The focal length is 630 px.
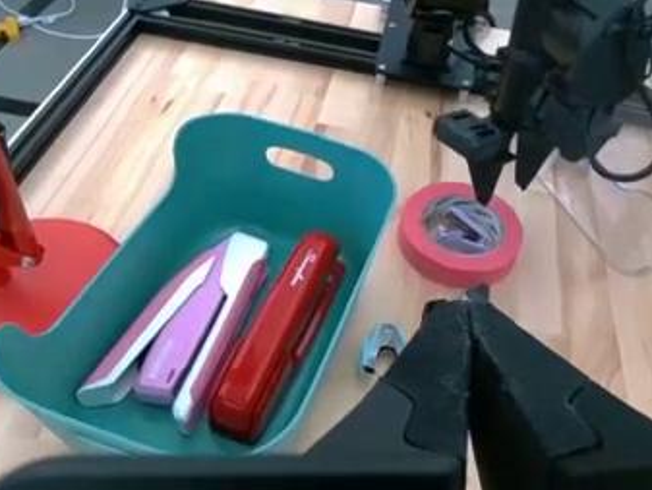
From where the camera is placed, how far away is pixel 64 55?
2.247 m

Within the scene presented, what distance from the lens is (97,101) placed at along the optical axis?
715 millimetres

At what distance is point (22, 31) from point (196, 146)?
214.1cm

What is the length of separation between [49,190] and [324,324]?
0.978 ft

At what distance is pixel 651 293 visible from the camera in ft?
1.911

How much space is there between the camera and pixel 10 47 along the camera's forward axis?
2258 millimetres

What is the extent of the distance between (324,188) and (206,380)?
0.601 ft

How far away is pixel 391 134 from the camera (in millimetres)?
717

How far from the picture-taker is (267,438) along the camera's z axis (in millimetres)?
458

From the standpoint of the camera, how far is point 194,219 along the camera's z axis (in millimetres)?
554

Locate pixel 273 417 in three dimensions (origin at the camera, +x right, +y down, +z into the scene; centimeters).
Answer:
(-3.6, 12.4, 46.6)

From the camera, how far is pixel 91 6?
2471 mm

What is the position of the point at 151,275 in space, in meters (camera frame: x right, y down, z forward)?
(-0.134, 0.024, 0.517)

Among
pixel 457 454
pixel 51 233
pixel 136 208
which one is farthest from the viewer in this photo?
pixel 136 208

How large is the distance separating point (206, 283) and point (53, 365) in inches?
4.83

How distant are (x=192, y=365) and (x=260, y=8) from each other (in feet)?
1.888

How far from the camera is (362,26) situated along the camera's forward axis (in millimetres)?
865

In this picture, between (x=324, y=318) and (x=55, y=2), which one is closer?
(x=324, y=318)

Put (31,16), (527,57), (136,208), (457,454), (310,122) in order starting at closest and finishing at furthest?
1. (457,454)
2. (527,57)
3. (136,208)
4. (310,122)
5. (31,16)

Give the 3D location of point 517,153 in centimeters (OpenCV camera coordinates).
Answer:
(18.9, -8.9, 59.6)

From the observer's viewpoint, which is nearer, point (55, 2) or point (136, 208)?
point (136, 208)

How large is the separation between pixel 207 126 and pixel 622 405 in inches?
19.23

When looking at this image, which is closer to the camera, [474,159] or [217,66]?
[474,159]
